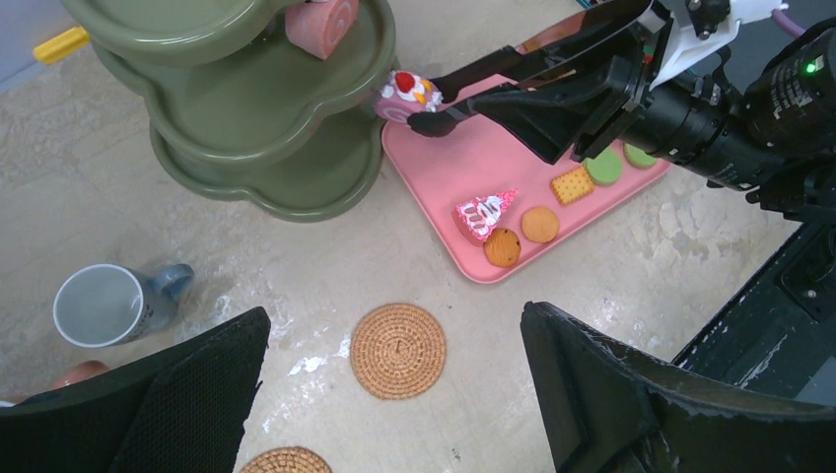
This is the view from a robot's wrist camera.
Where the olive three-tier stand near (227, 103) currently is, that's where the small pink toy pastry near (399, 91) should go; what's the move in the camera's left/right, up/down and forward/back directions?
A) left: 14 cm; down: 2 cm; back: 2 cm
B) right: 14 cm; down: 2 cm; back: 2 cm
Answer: A)
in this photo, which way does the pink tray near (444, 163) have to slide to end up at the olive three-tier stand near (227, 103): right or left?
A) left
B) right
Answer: A)
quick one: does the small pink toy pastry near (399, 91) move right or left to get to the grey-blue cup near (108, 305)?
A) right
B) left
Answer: B)
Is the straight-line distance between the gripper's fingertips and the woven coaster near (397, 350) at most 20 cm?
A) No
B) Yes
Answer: A)
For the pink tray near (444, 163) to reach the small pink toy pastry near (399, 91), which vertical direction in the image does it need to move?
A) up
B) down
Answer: A)
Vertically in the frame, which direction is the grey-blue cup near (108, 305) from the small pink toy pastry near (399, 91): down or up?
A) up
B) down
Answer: B)
